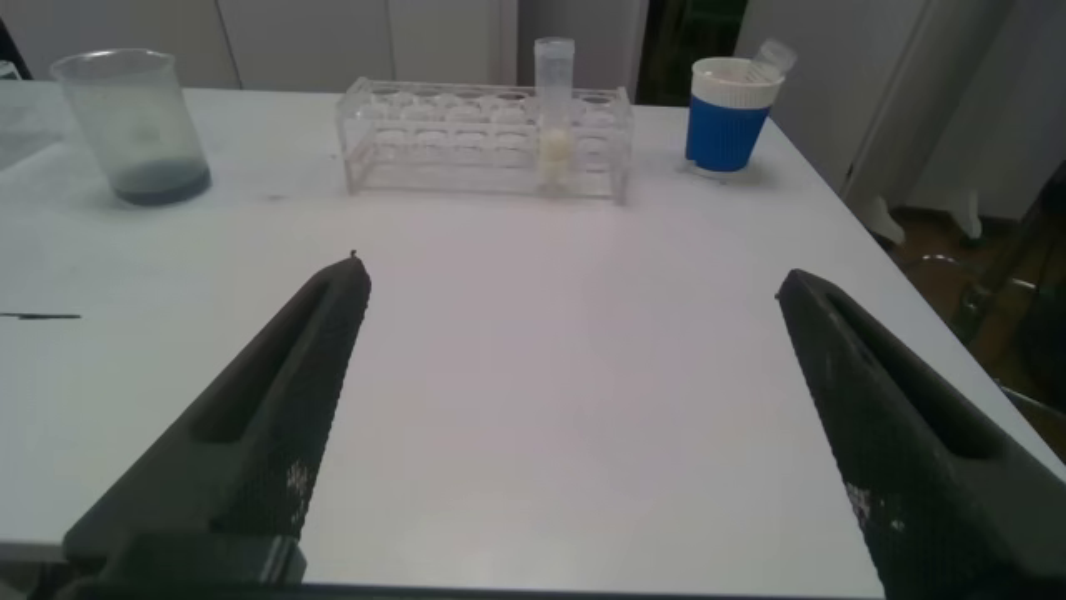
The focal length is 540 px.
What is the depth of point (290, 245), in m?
0.401
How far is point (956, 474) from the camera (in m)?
0.072
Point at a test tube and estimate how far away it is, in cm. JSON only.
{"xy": [553, 49], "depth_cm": 40.6}
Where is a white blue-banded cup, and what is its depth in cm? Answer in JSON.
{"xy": [730, 102], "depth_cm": 45.2}
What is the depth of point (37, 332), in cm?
32.3
